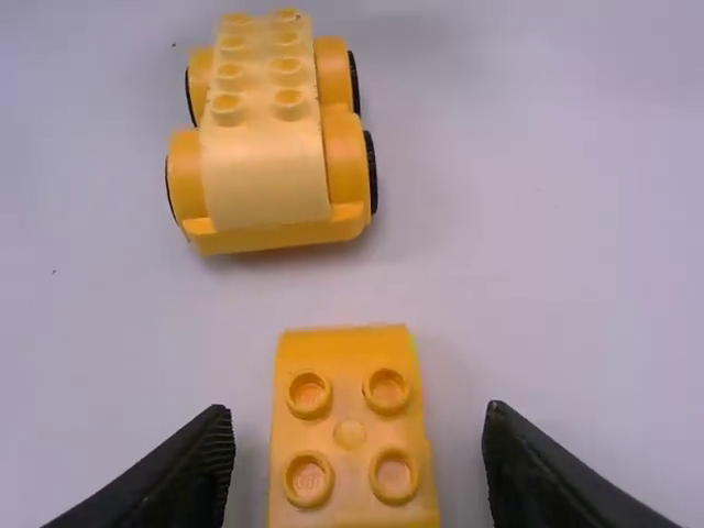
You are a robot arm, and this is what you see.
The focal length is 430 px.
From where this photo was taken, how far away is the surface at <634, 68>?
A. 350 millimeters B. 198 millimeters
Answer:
B
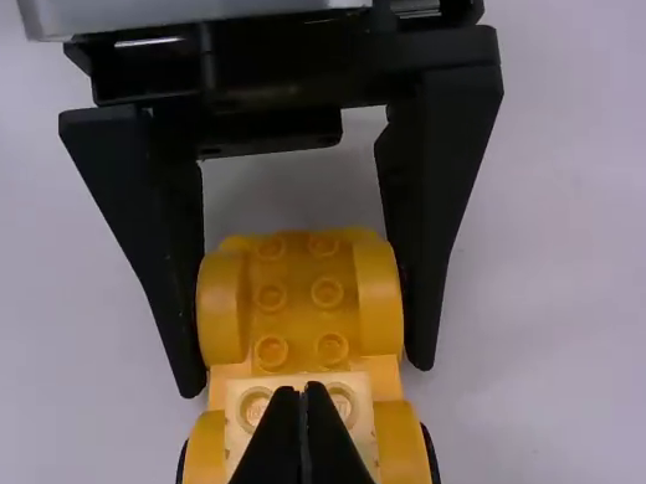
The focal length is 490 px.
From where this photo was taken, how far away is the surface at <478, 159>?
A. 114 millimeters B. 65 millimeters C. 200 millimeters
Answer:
A
